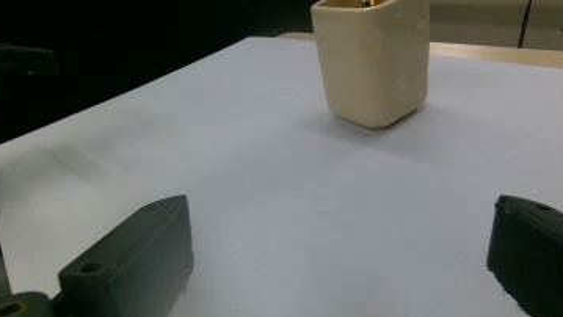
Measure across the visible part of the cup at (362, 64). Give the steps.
True size ≈ 9.8 cm
Edges: (320, 64), (427, 64)
Size in pixels = 427 − 320 = 107 px
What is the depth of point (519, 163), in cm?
25.2
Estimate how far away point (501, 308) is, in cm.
17.2
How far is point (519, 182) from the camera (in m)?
0.237
